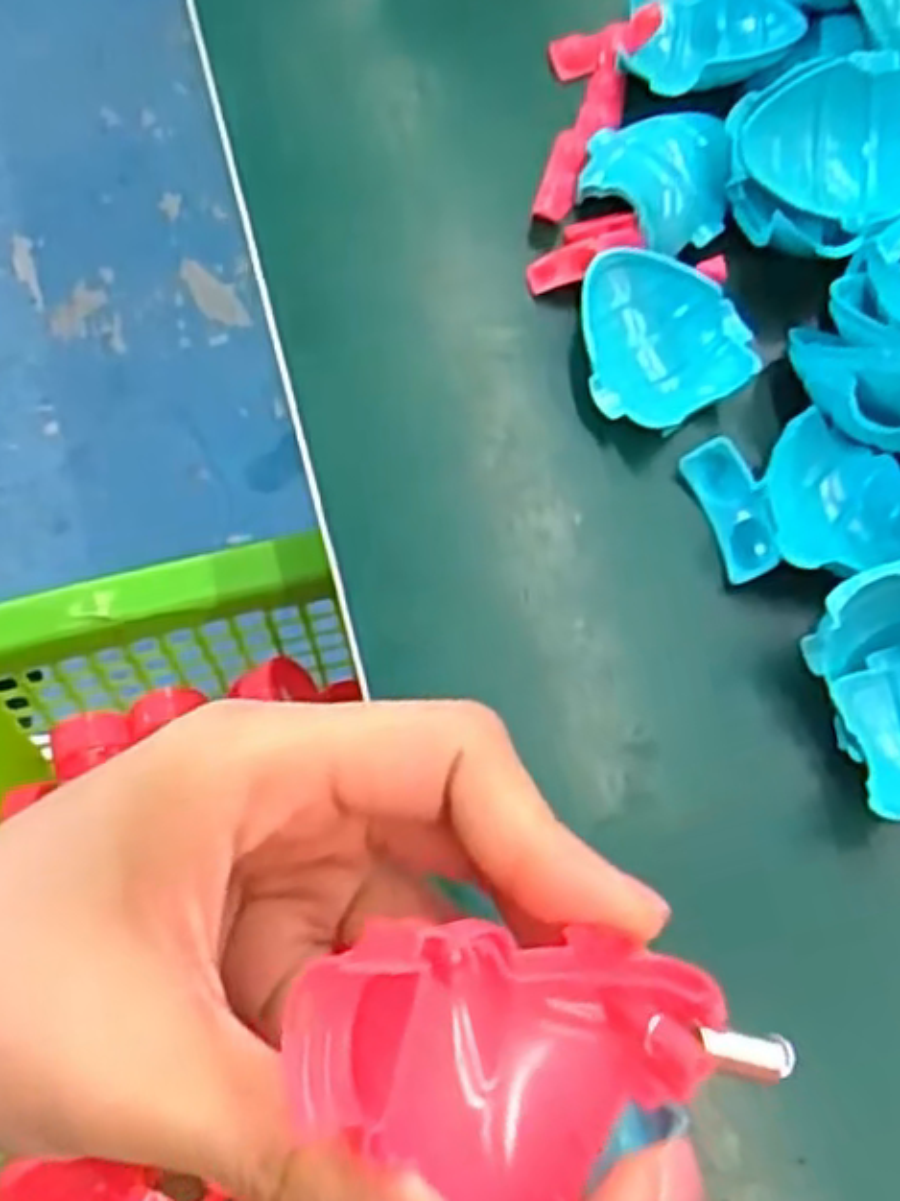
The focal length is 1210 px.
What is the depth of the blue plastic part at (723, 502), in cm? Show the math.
Edge pixels: (705, 441), (766, 574)
Actual size ≈ 3.4 cm
Size in pixels = √((766 - 705)² + (574 - 441)²) = 146 px
Depth = focal length · actual size / size in pixels = 1210 · 3.4 / 146 = 28.2 cm
